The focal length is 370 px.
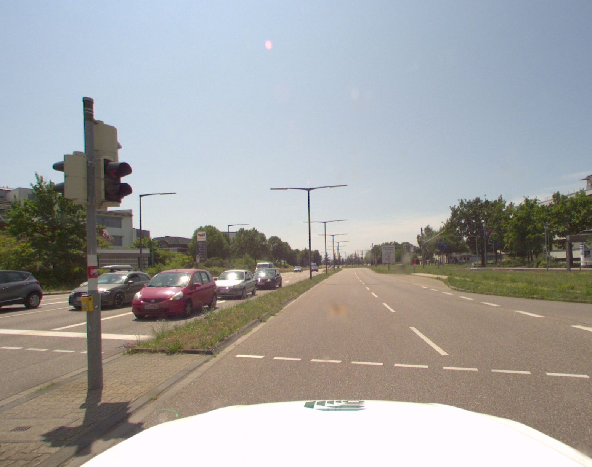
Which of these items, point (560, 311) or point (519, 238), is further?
point (519, 238)

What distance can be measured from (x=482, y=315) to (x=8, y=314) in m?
16.1

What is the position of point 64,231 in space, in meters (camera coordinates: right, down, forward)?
(-19.66, -0.06, 33.92)

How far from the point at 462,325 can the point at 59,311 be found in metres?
14.3

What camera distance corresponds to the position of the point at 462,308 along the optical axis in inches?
484

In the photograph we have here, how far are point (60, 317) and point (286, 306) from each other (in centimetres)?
739

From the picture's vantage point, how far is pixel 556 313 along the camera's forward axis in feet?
33.9

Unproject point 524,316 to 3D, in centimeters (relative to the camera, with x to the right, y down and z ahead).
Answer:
(657, 235, 990)

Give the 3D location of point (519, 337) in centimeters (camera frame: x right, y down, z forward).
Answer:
(460, 210, 705)

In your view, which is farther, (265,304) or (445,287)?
(445,287)

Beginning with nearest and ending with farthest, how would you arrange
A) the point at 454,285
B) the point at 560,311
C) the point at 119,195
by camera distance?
the point at 119,195 → the point at 560,311 → the point at 454,285

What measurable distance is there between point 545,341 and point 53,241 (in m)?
38.1

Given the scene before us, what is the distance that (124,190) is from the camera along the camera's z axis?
5.14 metres

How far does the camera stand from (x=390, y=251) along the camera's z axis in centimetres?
6587

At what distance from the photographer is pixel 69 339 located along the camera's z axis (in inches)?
335

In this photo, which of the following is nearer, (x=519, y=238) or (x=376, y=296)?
(x=376, y=296)

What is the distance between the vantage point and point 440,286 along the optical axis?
2502cm

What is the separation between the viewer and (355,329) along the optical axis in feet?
28.0

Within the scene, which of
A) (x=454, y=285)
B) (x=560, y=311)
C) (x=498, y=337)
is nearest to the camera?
(x=498, y=337)

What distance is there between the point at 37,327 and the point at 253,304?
5887 millimetres

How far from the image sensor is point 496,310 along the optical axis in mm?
11442

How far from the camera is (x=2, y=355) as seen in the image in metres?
7.13

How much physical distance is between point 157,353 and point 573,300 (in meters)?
14.9
